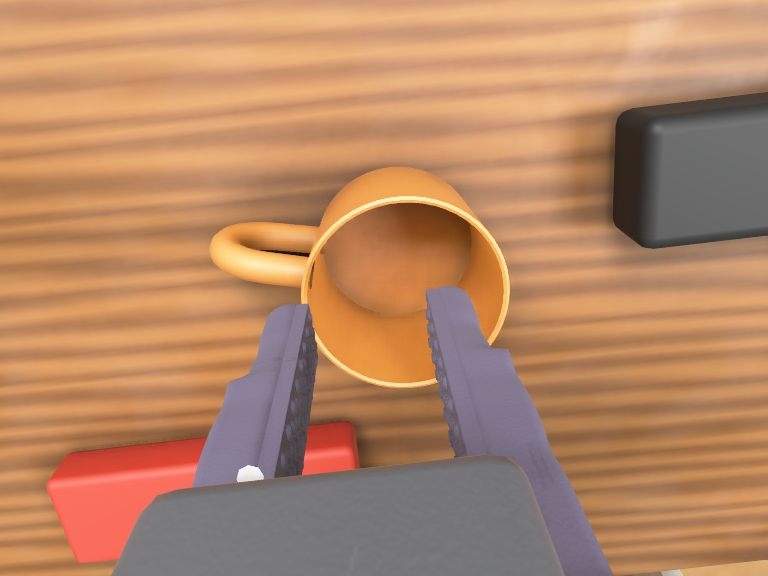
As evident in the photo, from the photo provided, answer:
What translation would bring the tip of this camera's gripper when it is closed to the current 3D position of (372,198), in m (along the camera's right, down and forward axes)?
(0.000, -0.038, 0.029)

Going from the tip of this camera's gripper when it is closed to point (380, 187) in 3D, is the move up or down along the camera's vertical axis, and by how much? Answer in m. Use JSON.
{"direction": "up", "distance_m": 0.044}

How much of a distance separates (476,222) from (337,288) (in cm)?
8.4

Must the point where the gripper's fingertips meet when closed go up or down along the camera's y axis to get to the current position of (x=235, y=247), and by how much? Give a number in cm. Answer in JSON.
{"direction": "up", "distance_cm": 2.4}

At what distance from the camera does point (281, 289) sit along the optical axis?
26.8 cm

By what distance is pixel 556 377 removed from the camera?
289 mm

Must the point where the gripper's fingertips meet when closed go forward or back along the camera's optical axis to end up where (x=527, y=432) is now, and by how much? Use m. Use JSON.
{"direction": "back", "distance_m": 0.066}

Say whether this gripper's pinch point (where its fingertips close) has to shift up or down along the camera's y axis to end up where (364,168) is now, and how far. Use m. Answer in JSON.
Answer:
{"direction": "up", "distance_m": 0.058}

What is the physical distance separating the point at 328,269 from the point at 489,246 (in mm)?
77

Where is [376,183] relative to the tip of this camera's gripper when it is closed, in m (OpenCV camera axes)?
(0.001, -0.047, 0.050)

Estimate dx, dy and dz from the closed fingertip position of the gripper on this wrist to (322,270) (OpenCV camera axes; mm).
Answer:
(-21, -17, 79)

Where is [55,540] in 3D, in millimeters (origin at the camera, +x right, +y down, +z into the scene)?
(-170, 131, 317)

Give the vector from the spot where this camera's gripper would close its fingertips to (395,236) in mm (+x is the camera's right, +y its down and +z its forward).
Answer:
(8, -31, 85)

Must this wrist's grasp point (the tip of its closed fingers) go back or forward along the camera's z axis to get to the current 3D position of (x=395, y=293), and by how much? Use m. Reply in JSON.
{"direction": "forward", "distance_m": 0.095}

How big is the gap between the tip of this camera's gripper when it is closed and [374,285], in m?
0.094

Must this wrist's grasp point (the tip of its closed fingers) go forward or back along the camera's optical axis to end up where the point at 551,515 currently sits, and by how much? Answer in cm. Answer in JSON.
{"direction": "back", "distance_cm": 8.4}

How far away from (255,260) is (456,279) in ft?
0.306

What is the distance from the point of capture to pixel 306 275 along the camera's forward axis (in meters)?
0.201

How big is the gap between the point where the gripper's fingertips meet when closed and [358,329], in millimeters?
77

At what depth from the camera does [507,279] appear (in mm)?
204
